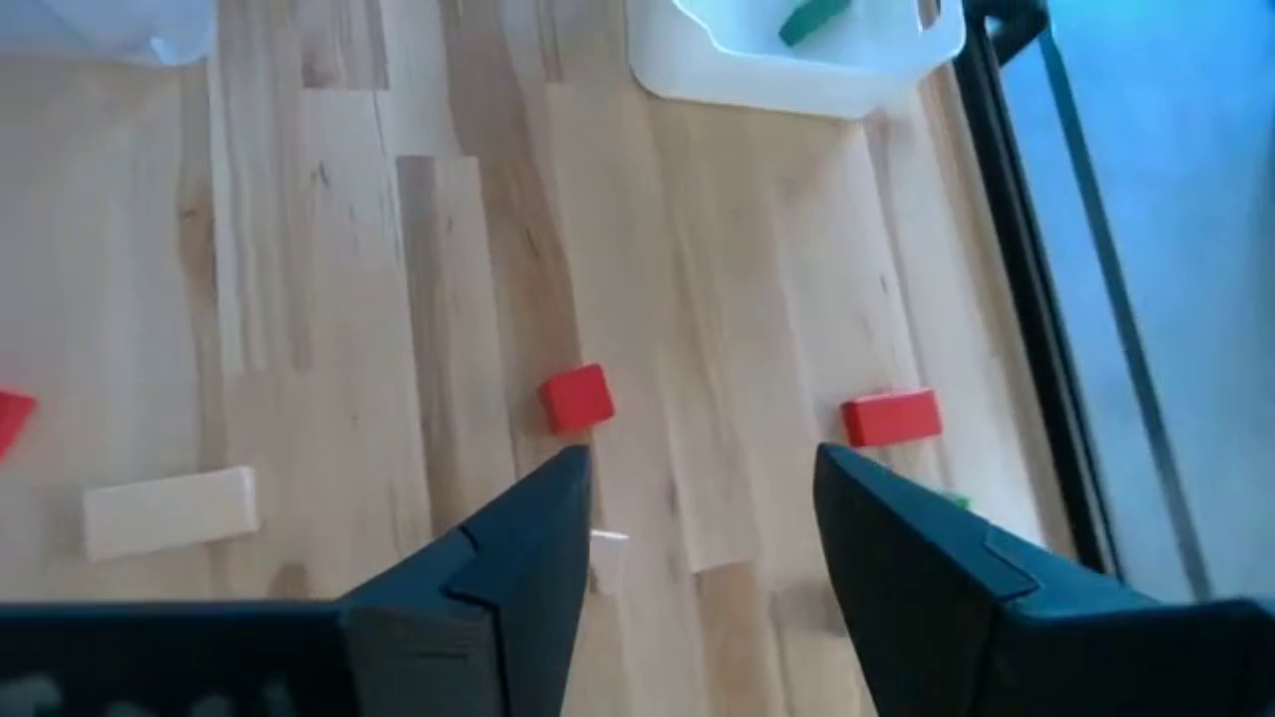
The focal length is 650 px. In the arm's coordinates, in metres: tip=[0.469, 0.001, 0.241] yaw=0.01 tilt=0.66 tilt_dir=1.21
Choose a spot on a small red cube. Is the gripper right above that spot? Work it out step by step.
Small red cube: at (578, 399)
Going straight down, the gripper lands at: (544, 505)
Offset right in the image: about 0.011 m
Offset up in the image: about 0.052 m
Image right, in the arm's axes = (cos(yaw), sin(yaw)) = (cos(0.01), sin(0.01)) = (1.000, 0.010)
Image up, in the arm's axes = (-sin(yaw), cos(yaw)) = (-0.010, 1.000)
Move = offset right * image right + offset up * image up = 0.011 * (1.000, 0.010) + 0.052 * (-0.010, 1.000) = (0.010, 0.052) m
New position = tip + move = (0.469, 0.001) + (0.010, 0.052) = (0.479, 0.053) m
Distance to move = sqrt(0.010^2 + 0.052^2) = 0.053 m
Lined up (within 0.02 m)? 0.053 >= 0.02, so no
